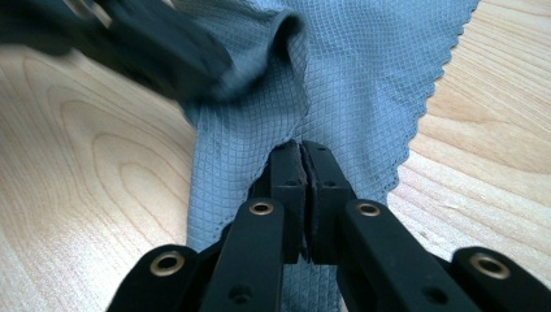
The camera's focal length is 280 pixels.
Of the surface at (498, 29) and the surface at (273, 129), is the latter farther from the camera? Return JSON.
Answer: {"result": false}
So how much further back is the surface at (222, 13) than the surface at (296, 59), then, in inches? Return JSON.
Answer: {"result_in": 1.0}
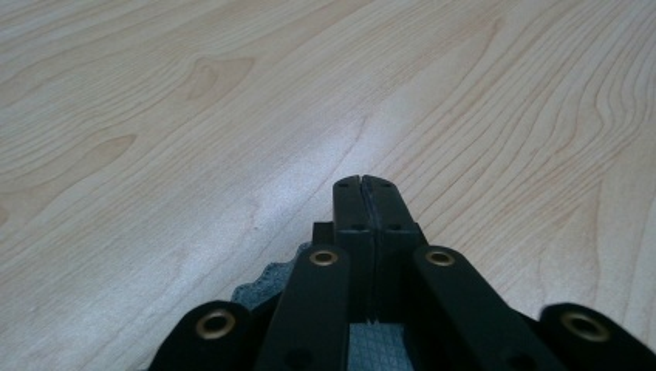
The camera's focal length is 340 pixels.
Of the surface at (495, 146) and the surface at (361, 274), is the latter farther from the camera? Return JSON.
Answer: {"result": false}
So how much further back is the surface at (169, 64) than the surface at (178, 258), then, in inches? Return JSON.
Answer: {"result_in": 1.5}
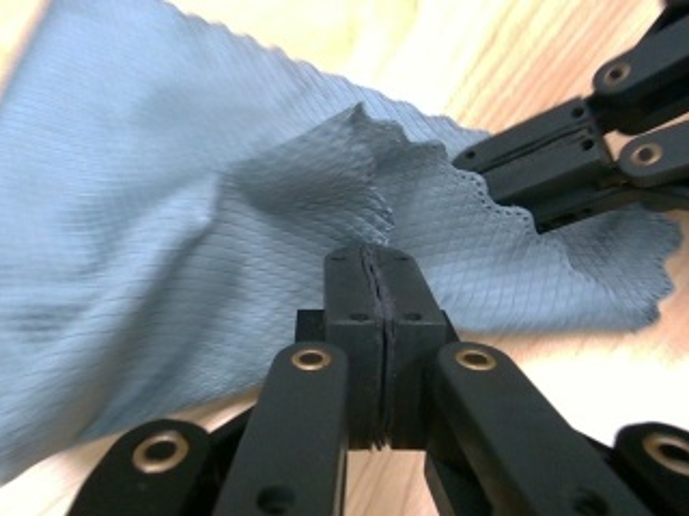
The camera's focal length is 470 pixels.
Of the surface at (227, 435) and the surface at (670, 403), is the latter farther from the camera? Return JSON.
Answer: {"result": true}
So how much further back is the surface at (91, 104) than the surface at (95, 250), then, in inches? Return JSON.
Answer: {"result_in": 1.5}
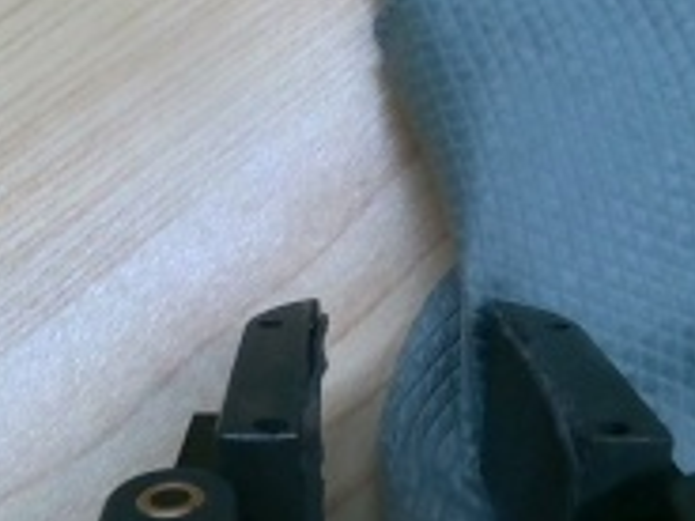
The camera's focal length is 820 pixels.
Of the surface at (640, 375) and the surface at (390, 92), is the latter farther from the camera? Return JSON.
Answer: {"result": true}
